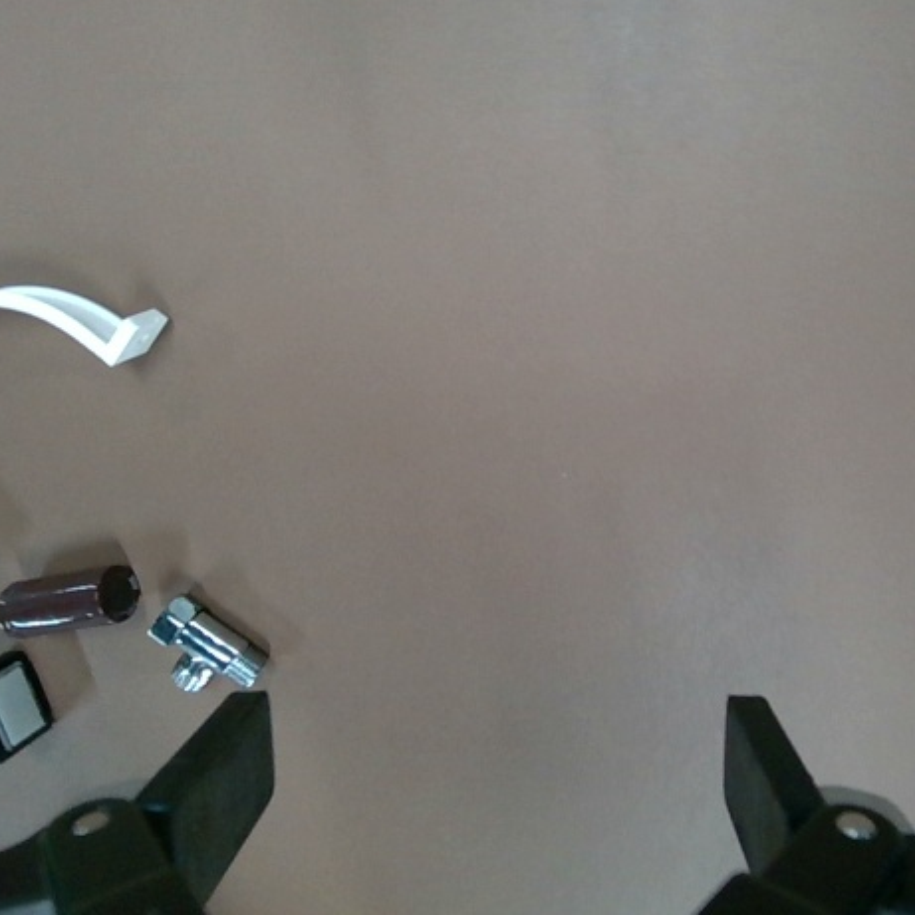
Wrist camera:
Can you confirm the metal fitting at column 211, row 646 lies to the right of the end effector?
No
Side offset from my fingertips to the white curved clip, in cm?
Left: 18.4 centimeters
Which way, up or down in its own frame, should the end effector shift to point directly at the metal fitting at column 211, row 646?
Down
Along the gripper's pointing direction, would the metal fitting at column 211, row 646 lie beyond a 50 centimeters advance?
No
